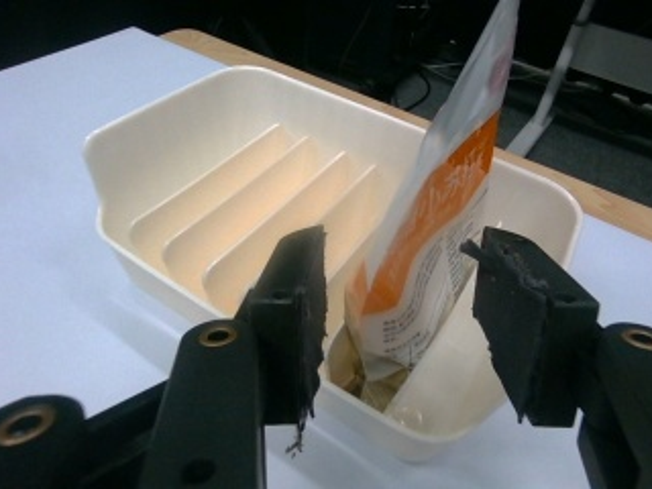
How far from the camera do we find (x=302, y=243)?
0.314ft

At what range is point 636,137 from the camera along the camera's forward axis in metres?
1.607

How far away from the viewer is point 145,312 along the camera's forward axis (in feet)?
0.895

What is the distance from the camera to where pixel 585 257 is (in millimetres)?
316

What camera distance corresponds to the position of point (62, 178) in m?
0.352

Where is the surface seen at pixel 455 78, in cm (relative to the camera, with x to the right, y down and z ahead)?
(55.7, -71.3, 186.1)

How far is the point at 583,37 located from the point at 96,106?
151.8cm

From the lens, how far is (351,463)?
216 mm

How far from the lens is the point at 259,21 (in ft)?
4.857

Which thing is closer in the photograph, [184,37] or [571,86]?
[184,37]

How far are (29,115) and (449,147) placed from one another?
40.3 cm

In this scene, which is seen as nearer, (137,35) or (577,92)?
(137,35)

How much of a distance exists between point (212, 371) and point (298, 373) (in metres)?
0.017

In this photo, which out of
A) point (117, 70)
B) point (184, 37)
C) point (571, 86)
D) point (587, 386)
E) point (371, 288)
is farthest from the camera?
point (571, 86)

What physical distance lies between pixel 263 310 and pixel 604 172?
1.720m

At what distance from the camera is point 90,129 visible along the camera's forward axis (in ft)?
1.302

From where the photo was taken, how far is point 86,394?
9.41 inches

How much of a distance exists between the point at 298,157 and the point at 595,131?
1746 mm

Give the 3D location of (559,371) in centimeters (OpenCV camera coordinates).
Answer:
(4.0, 2.2, 7.3)

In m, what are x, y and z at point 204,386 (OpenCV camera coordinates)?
(-0.016, 0.019, 0.062)

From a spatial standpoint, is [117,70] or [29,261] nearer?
[29,261]

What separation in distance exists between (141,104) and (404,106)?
1395mm

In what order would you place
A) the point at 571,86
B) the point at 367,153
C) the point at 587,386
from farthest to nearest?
the point at 571,86 > the point at 367,153 > the point at 587,386
